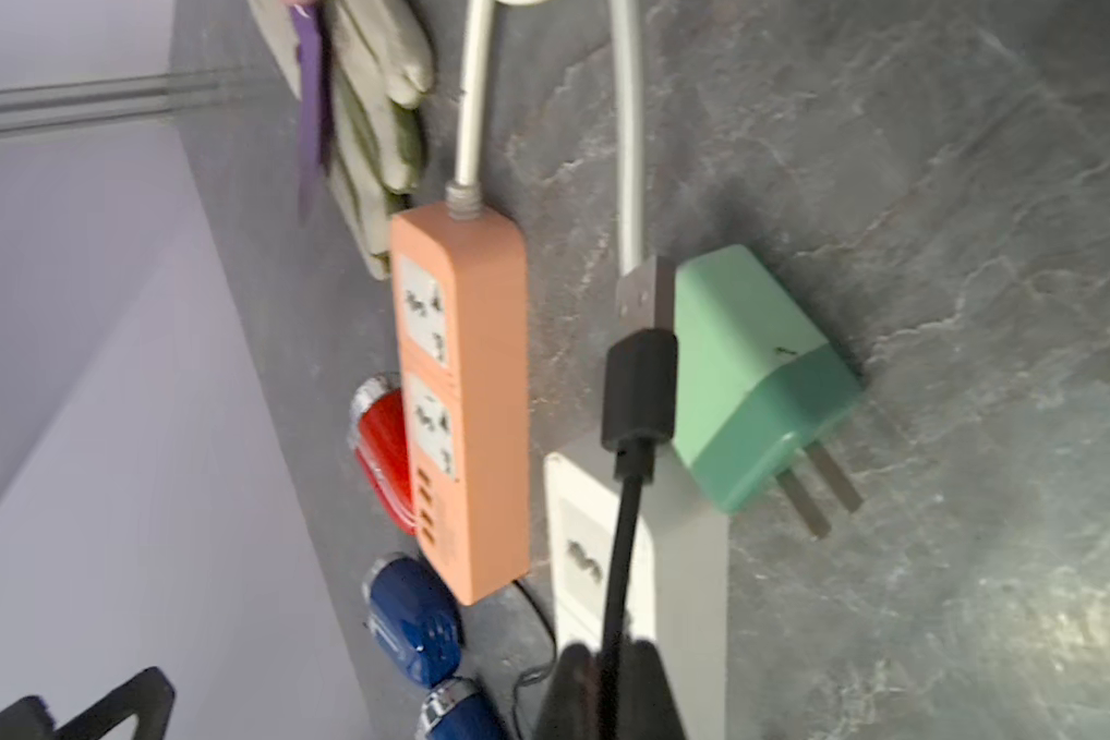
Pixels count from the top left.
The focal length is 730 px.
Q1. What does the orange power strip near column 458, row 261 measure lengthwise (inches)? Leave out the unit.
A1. 6.1

